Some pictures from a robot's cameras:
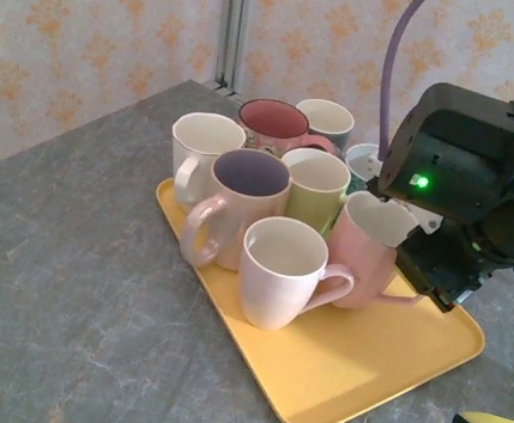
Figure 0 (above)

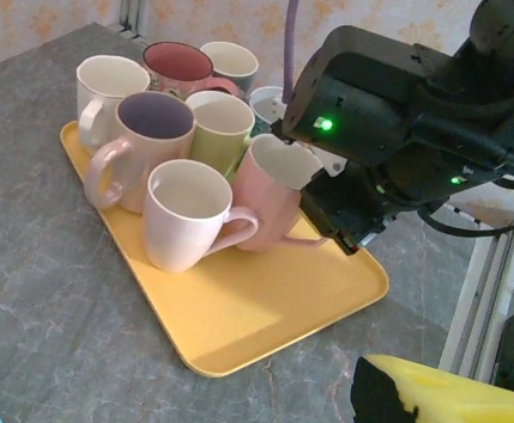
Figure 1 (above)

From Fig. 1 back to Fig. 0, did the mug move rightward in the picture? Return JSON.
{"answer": "yes"}
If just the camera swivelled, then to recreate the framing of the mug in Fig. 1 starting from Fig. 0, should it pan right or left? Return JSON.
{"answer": "right"}
